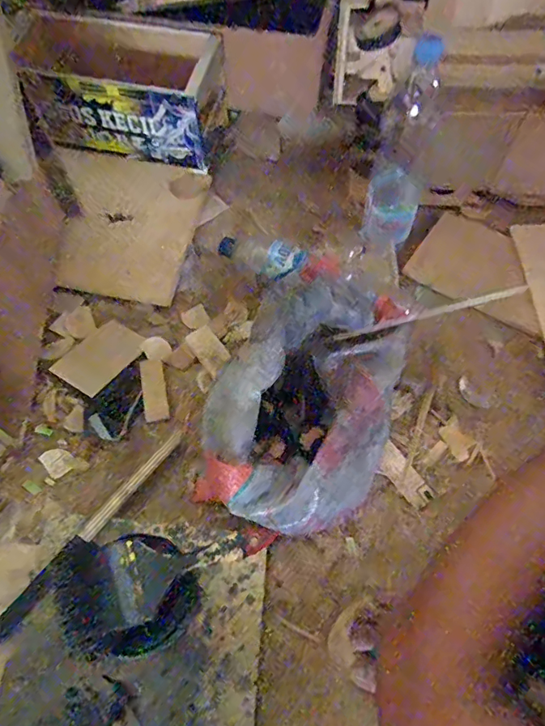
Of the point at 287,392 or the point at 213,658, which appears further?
the point at 287,392

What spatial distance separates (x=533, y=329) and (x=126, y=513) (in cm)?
68.9

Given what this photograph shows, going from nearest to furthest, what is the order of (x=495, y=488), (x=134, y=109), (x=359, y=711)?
(x=359, y=711) < (x=495, y=488) < (x=134, y=109)

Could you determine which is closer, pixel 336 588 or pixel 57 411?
pixel 336 588

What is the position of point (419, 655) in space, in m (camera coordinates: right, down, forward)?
(0.176, 0.353, 0.564)

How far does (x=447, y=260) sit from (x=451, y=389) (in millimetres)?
247

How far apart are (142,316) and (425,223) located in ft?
1.670

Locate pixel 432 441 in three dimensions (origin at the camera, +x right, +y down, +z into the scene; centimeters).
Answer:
(22.3, 11.1, 67.2)

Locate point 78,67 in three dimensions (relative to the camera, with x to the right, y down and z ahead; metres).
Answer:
(-0.312, -0.476, 0.779)

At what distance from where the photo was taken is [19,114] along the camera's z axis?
2.507 feet

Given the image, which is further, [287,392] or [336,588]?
[287,392]

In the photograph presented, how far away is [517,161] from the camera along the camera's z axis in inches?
31.33

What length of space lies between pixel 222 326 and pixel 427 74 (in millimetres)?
471

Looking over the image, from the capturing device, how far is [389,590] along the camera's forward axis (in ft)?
1.970

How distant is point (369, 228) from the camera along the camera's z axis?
82.8 cm

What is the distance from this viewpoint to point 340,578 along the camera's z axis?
60.9 centimetres

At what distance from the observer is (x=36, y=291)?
2.481 feet

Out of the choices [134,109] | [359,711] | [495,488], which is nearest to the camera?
[359,711]

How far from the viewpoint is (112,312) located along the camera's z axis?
2.568 feet

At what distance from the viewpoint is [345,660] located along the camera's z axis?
56.7 cm

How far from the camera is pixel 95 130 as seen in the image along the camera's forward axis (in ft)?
2.682

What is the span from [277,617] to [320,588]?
6.6cm

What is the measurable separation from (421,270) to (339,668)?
0.618 meters
